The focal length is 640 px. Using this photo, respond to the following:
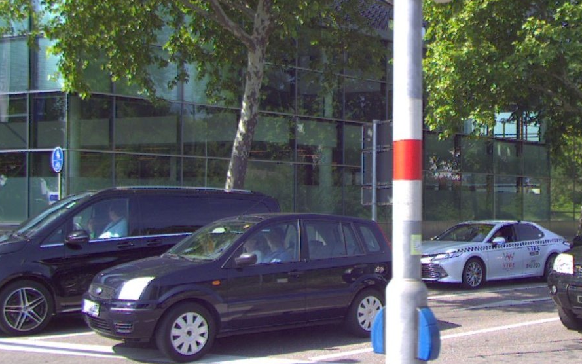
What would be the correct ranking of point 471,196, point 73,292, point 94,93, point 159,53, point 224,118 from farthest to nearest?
point 471,196
point 224,118
point 94,93
point 159,53
point 73,292

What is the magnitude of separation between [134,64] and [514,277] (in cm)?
1099

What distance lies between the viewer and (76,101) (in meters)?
28.3

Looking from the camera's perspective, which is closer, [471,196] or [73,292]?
[73,292]

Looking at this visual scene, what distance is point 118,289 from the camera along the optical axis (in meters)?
6.76

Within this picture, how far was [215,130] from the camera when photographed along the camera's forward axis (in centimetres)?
3428

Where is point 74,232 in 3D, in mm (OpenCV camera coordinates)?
(-2845, 644, 8606)

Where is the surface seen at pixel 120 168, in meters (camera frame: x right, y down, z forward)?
(-15.14, -1.13, 58.17)

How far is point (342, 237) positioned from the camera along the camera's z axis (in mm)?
8394

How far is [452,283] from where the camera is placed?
12829mm

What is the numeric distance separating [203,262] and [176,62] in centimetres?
1134

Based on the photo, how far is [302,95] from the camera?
3646 cm

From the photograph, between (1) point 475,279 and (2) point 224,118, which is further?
(2) point 224,118

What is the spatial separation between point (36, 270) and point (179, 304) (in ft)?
9.85

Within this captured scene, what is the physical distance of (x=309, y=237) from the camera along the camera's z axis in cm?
892

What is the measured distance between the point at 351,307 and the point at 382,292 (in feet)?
1.74

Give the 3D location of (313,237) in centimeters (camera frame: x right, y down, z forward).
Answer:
(32, 74, 891)

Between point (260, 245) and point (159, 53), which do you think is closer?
point (260, 245)

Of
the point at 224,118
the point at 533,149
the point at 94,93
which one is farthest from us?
the point at 533,149

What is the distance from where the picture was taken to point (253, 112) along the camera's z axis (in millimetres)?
15515

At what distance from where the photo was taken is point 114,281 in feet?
22.4

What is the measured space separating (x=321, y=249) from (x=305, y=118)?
90.0ft

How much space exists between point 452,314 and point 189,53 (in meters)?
10.8
